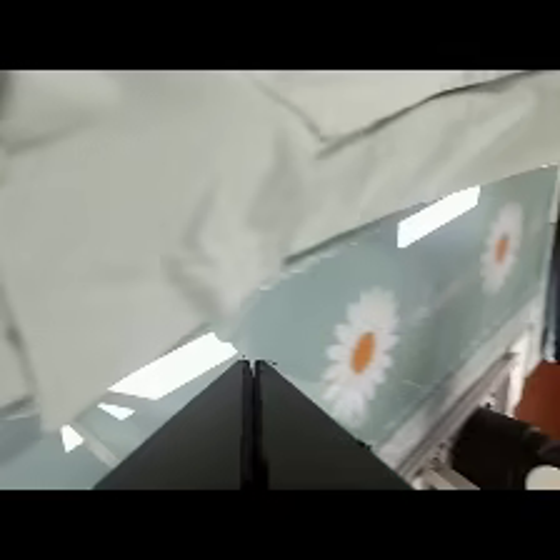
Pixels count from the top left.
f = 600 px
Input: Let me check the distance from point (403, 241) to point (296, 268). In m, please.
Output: 0.155 meters
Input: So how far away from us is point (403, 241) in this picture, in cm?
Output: 53.6 centimeters
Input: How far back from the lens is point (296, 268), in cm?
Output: 42.4 centimeters
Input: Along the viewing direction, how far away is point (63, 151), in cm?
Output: 26.7 centimeters
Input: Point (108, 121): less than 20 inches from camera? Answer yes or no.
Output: yes
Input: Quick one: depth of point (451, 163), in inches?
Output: 22.3 inches
